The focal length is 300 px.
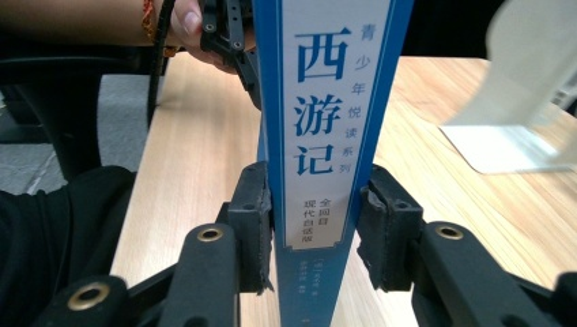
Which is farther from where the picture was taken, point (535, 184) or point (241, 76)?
point (535, 184)

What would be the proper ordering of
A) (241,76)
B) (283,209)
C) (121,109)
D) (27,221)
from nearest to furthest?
(283,209) → (241,76) → (27,221) → (121,109)

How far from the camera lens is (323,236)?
0.10 m

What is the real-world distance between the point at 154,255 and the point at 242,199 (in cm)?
18.0

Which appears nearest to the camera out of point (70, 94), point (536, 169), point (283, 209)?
point (283, 209)

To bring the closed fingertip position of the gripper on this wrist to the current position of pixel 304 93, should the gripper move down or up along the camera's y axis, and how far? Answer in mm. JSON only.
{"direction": "up", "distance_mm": 22}

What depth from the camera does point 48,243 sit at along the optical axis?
0.30 metres

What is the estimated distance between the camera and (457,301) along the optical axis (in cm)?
5.3

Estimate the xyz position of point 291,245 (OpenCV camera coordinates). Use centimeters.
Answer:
(0.1, 2.8, 9.9)

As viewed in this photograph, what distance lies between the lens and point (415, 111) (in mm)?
411

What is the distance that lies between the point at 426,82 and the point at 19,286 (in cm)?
57.1

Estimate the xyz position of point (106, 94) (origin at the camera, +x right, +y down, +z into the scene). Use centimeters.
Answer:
(-94.5, -35.8, 153.3)

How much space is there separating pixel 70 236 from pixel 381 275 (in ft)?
1.12

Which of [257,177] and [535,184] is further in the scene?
[535,184]

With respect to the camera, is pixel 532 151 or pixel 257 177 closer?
pixel 257 177

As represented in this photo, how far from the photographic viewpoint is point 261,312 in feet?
0.66

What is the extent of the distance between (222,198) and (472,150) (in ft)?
0.98

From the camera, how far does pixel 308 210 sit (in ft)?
0.29

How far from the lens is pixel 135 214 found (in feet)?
0.82

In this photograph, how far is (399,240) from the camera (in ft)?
0.25

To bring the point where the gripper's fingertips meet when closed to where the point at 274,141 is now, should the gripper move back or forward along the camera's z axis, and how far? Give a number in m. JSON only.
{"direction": "back", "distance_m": 0.038}

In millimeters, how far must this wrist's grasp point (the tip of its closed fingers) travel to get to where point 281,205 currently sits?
28

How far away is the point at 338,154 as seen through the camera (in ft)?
0.26

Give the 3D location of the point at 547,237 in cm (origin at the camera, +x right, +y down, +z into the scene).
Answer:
(24.0, 6.9, 27.1)

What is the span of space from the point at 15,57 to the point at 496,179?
54.7 cm

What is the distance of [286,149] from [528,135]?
450 millimetres

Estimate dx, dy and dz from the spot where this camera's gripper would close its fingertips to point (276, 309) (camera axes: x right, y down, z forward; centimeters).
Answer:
(-1.6, 9.4, 9.1)
